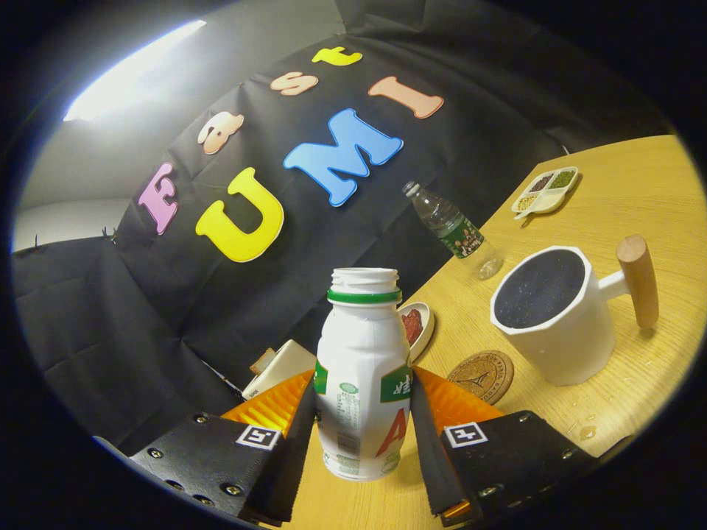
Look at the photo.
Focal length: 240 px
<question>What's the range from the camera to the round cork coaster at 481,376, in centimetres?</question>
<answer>15.2 centimetres</answer>
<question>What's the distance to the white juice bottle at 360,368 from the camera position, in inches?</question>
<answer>3.8 inches</answer>
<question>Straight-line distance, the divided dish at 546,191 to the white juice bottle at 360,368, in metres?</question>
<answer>0.503 metres</answer>
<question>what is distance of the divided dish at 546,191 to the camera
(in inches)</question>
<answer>13.5 inches</answer>
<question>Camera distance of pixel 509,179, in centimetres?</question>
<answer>68.0 centimetres</answer>
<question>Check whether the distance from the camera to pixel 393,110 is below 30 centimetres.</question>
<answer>no</answer>
